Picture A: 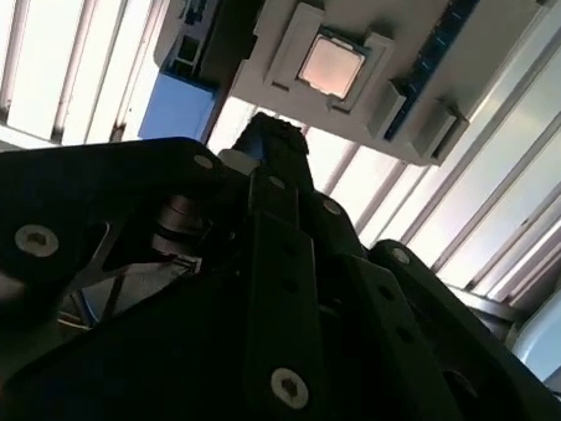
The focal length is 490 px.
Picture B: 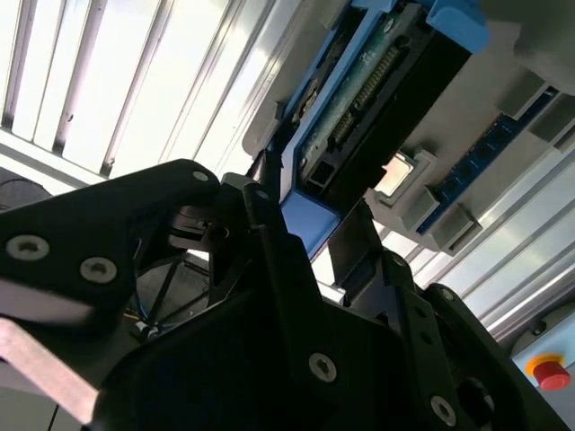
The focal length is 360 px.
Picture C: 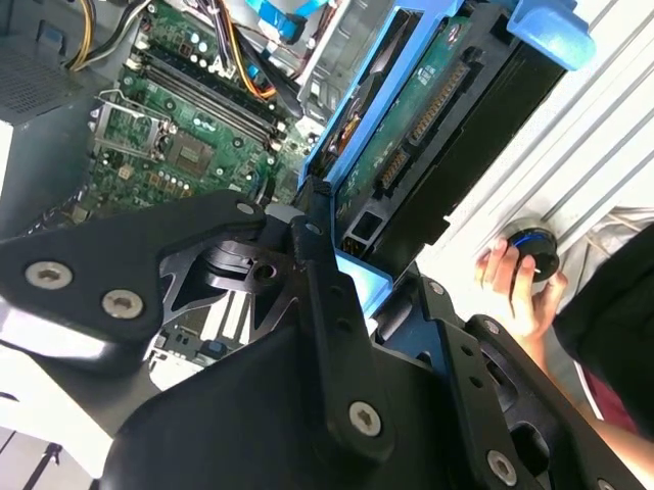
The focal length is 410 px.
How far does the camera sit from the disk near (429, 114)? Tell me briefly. Approximately 11.0 cm.
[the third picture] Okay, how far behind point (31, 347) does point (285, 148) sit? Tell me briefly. About 36.3 cm further away.
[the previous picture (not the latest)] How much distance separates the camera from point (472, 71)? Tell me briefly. 24.5 cm or so.
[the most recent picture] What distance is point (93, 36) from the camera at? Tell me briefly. About 35.3 cm.
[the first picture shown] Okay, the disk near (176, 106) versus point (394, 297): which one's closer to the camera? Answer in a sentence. Point (394, 297) is closest.
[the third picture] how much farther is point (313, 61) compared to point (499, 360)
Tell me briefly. By about 15.1 cm.
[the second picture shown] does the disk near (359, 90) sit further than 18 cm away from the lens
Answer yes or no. no
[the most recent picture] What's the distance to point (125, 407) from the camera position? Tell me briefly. About 6.1 cm from the camera.
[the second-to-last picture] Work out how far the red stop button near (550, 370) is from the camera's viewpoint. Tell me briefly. Maybe 34.8 cm.
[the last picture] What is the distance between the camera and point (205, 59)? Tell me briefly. Depth: 37.6 cm.
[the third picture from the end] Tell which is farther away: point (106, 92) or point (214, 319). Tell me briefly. Probably point (106, 92).
